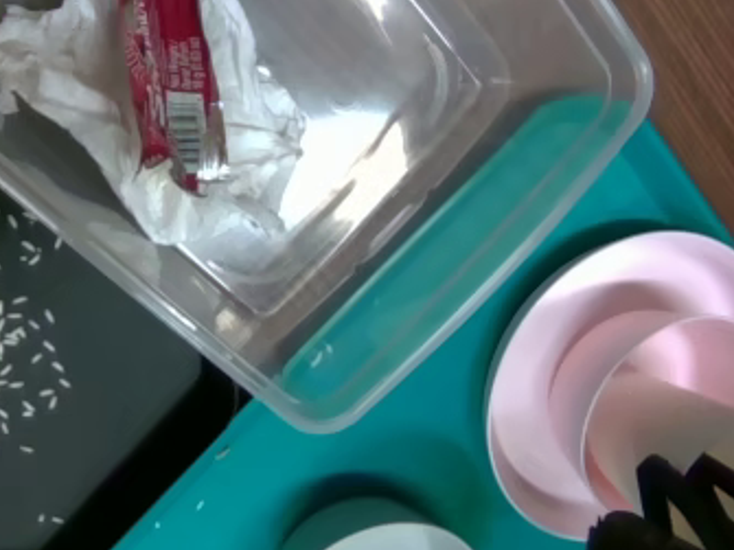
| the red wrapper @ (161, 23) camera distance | 26.4 cm |
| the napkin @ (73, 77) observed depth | 24.2 cm |
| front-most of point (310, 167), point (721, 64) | point (310, 167) |
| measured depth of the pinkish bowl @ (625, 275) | 41.1 cm |
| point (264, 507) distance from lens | 38.2 cm |
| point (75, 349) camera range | 32.3 cm |
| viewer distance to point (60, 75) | 23.9 cm |
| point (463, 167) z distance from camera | 36.3 cm |
